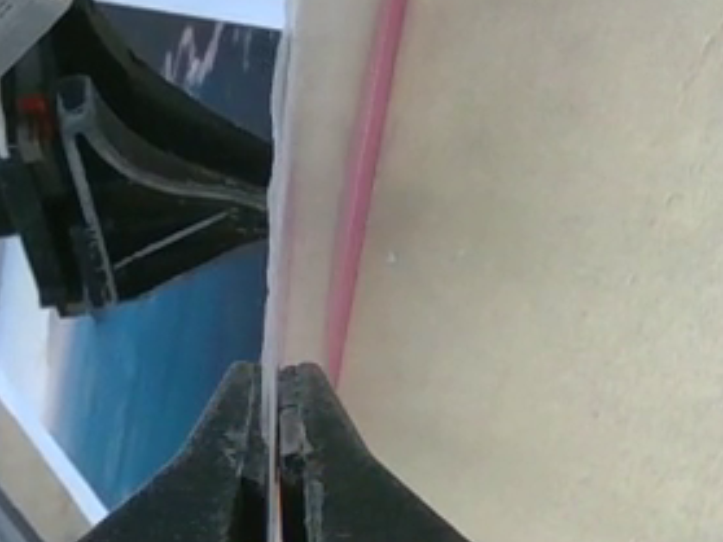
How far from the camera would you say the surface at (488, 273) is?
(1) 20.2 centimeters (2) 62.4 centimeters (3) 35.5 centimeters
3

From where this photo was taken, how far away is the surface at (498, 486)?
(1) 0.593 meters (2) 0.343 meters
2

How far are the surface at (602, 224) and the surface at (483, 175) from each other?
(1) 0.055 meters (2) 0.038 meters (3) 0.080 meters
1

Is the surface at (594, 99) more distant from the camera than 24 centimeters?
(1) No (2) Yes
2

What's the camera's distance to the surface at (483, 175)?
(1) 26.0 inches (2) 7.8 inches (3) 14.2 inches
3

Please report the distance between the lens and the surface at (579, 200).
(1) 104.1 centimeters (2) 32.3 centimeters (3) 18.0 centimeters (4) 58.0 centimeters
2

